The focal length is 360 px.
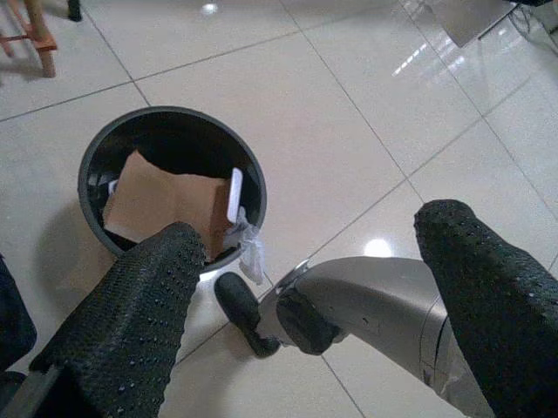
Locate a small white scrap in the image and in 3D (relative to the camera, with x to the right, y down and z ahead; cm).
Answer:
(234, 193), at (-6.8, -2.5, 51.2)

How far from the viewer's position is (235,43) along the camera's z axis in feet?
2.836

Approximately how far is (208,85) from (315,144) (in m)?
0.288

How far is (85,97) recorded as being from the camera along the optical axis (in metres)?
0.687

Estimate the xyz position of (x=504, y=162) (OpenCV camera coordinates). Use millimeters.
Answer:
(771, -169, 1221)

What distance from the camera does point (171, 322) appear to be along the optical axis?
0.079 m

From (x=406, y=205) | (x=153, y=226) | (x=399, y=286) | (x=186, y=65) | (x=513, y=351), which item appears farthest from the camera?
(x=406, y=205)

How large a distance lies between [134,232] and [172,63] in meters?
0.473

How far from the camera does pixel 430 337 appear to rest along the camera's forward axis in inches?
9.56

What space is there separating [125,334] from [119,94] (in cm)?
76.8

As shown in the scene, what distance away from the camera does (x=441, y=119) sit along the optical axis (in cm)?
112.4

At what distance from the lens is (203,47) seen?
0.826 m

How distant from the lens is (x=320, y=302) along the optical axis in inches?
14.09

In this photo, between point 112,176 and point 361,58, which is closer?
point 112,176

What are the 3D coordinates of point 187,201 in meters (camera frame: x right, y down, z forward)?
(-0.143, -0.014, 0.536)

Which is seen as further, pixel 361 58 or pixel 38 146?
pixel 361 58

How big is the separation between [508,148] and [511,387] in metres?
1.438

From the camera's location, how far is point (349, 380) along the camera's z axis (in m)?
0.732
